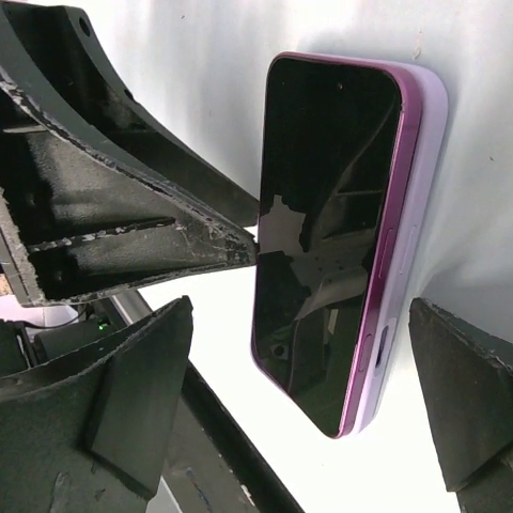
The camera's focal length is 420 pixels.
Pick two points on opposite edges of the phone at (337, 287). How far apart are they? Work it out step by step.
Physical size ≈ 14.3 cm
Edge pixels: (323, 432), (360, 59)
Size in pixels = √((360 - 323)² + (432 - 59)²) = 375 px
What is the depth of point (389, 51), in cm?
14.0
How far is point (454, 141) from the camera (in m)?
0.130
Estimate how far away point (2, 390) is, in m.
0.071
